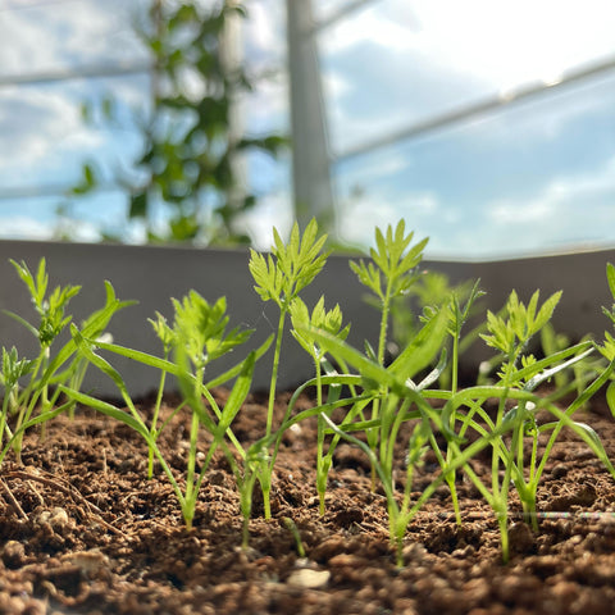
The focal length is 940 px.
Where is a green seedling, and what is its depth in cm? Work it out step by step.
Position in the image: (285, 291)
Opposite edges: (267, 516), (295, 224)
Span in pixels = √((295 - 267)² + (516 - 224)²) = 293 px
True span ≈ 5.7 cm
Distance = focal length × true span / span in pixels = 940 × 5.7 / 293 = 18.3 cm
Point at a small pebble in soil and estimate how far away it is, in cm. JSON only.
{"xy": [309, 578], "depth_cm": 15.4}
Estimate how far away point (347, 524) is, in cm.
18.3
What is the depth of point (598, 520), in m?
0.169
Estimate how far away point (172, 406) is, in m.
0.253
